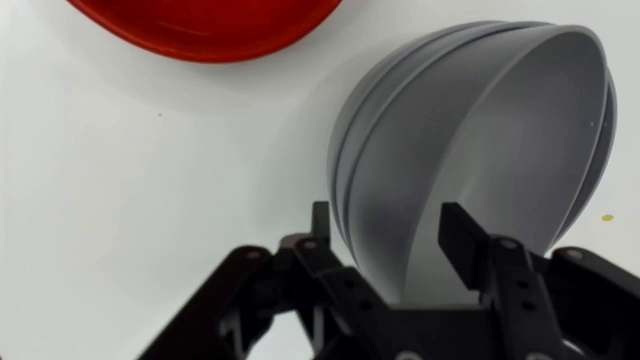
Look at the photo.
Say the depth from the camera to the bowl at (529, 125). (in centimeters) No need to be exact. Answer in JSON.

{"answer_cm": 26}

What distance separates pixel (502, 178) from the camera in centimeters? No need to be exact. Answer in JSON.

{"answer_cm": 28}

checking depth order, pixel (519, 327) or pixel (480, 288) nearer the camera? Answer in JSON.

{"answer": "pixel (519, 327)"}

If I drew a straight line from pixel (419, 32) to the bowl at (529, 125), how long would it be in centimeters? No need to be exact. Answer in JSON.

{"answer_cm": 10}

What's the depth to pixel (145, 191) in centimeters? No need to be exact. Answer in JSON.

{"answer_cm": 25}

